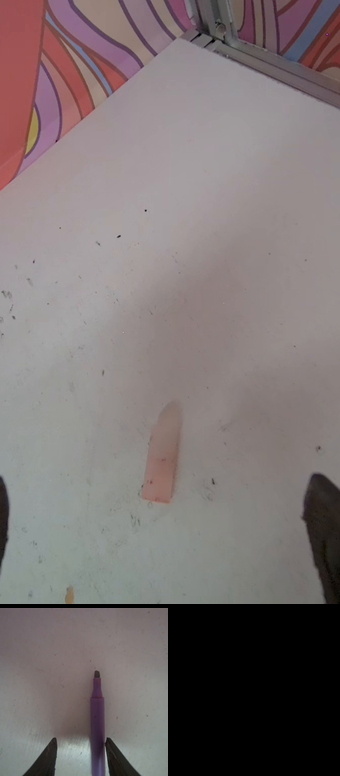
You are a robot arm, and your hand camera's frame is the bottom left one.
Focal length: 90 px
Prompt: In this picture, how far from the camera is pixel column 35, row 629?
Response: About 9.5 centimeters.

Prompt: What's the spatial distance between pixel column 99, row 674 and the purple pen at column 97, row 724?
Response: I'd say 5.0 centimeters.

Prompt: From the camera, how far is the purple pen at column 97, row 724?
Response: The purple pen at column 97, row 724 sits about 10.2 centimeters away.

